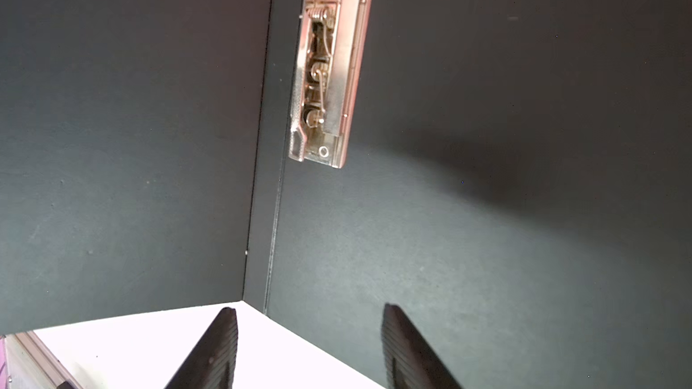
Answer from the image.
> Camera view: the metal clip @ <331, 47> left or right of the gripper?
right
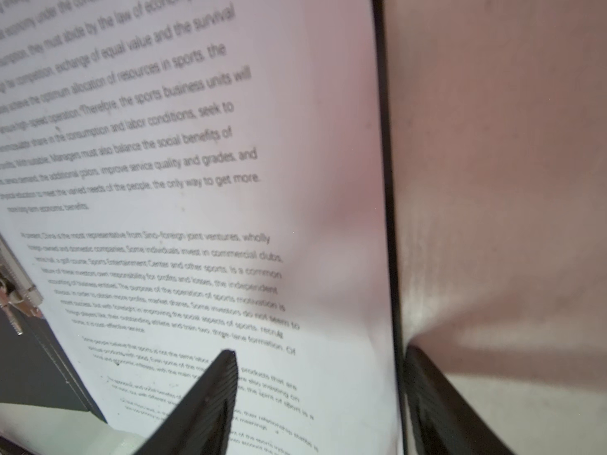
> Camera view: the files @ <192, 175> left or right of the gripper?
left
